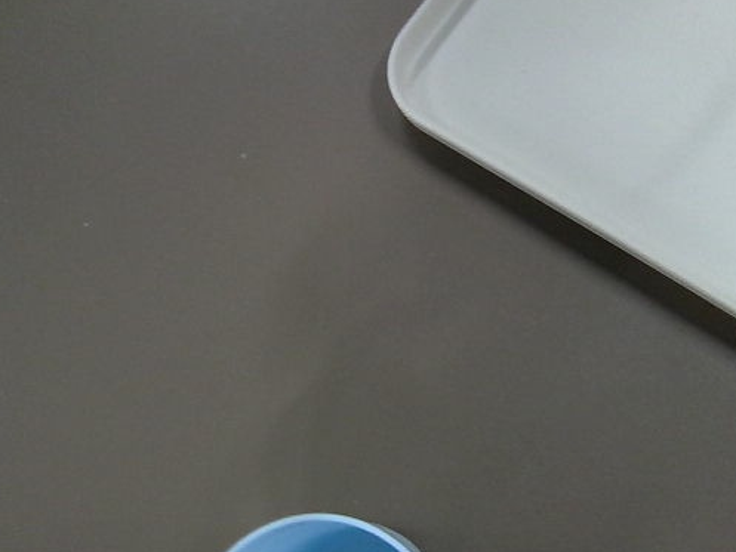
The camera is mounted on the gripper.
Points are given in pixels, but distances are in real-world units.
How distant is point <307, 61> from point <673, 339>? Tell me briefly.
Just about 8.2 in.

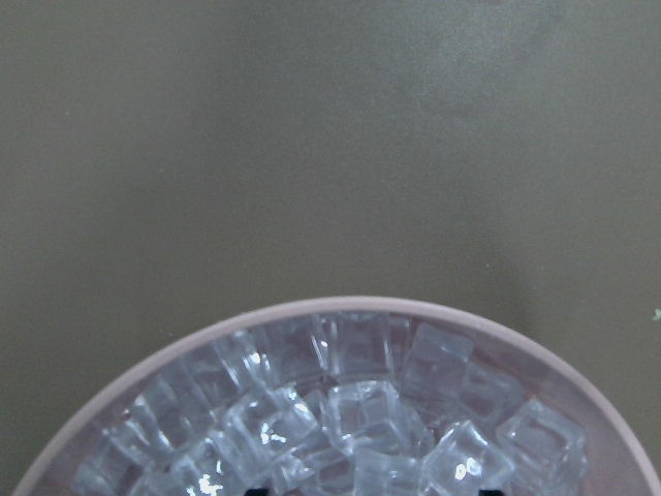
How distant is point <610, 120> from point <473, 45>? Tell me briefly.
Just about 3.0 in.

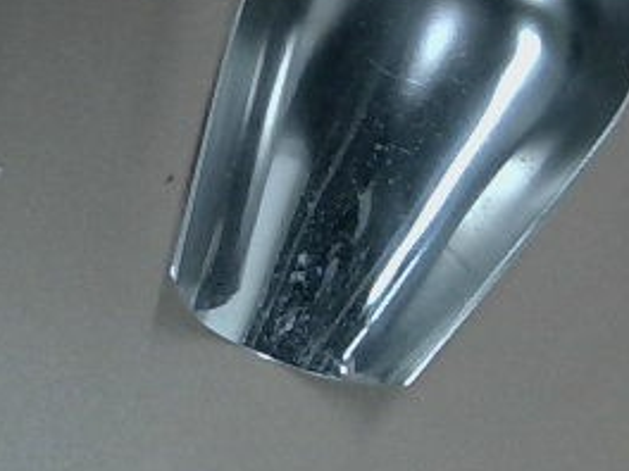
How distant is point <299, 424> from point <206, 415>? Tell me briefly.
Just about 1.0 in.

